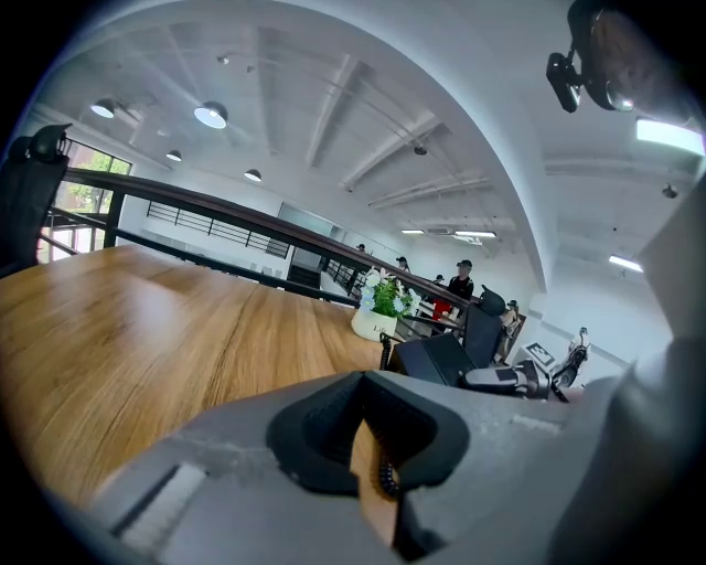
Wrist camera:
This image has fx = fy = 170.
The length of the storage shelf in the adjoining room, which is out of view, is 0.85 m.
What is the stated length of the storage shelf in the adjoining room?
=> 0.85 m
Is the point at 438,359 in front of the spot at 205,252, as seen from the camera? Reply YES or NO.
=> YES
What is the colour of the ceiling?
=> The ceiling is white.
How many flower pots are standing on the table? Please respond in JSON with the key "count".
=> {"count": 1}
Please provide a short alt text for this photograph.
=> A fisheye view from a gripper shows a wooden table with a potted flower arrangement in a bright, white-walled interior.
